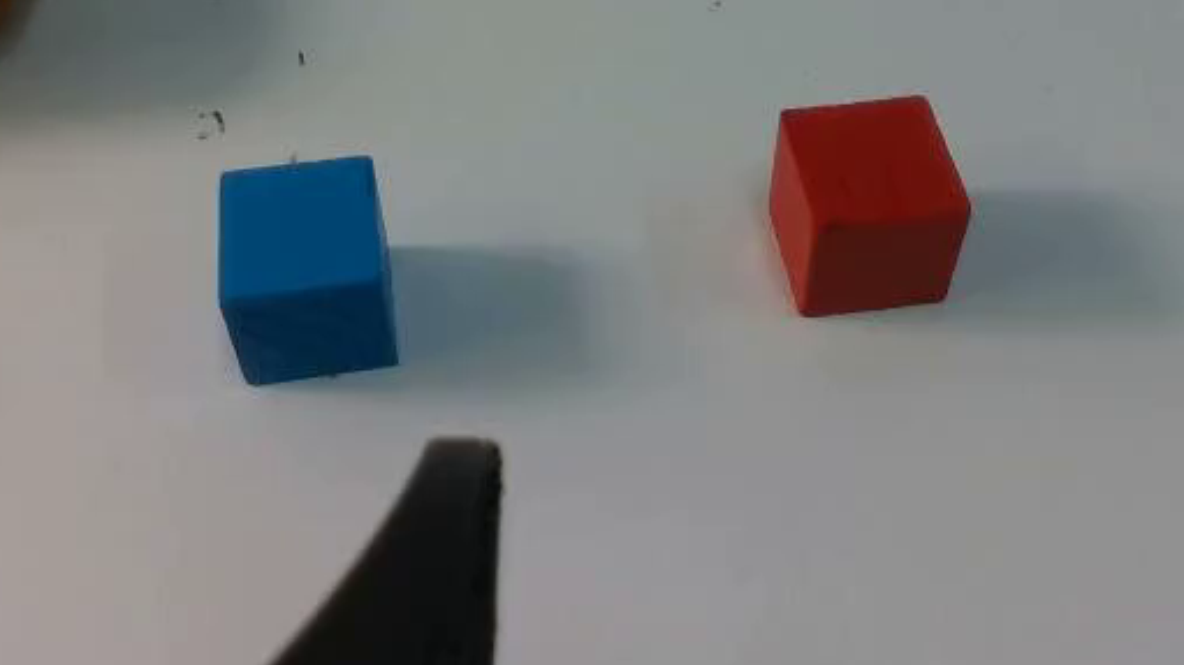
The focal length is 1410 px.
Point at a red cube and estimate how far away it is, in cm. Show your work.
Location: (867, 205)
Opposite edges: (857, 103), (881, 308)
Span in pixels = √((881 − 857)² + (308 − 103)²) = 206 px
Real span ≈ 6.7 cm
Distance = focal length × real span ÷ span in pixels = 1410 × 6.7 ÷ 206 = 45.9 cm
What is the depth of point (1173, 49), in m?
0.537
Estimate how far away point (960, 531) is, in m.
0.413
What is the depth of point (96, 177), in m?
0.515
